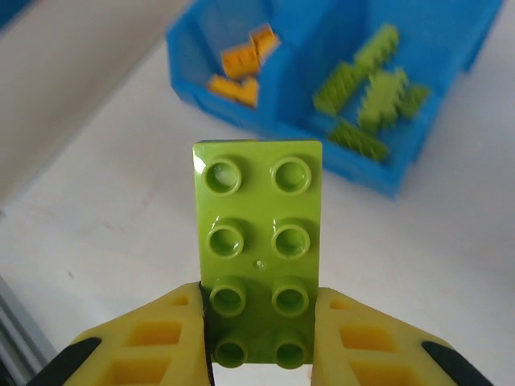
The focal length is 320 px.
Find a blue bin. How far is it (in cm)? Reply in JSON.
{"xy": [444, 32], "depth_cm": 37.0}
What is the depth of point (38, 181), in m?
0.484
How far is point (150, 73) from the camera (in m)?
0.518
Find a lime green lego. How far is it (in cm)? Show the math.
Pixel: (256, 186)
Edge pixels: (257, 141), (257, 362)
Span in pixels = 362 - 141 = 221 px
Real span ≈ 6.0 cm
Depth = focal length × real span / span in pixels = 320 × 6.0 / 221 = 8.7 cm
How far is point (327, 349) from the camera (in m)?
0.061
